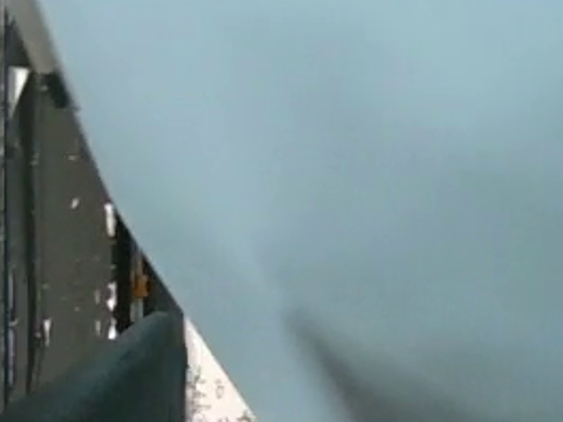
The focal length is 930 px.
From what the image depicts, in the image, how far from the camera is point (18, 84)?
45.9cm

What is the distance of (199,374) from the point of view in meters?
0.395

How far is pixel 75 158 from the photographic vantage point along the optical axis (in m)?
0.440

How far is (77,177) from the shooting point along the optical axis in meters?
0.438

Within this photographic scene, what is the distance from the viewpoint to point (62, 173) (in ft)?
1.447
